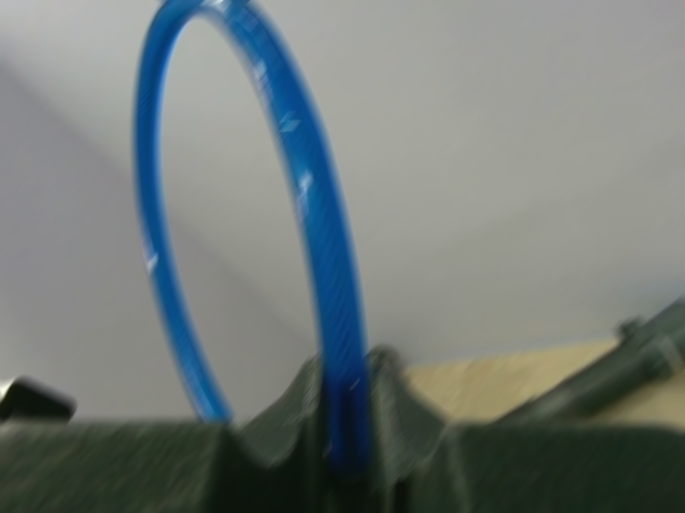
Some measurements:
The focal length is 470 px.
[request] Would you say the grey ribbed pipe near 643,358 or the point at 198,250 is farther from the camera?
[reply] The point at 198,250
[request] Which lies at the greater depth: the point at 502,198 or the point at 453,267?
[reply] The point at 453,267
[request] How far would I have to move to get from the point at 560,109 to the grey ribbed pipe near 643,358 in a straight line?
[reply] 258 millimeters
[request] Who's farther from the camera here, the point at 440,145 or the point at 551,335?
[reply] The point at 551,335
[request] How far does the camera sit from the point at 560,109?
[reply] 392 millimeters
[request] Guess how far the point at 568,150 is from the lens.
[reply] 414 millimeters
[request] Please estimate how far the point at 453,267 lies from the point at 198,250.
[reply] 443 millimeters
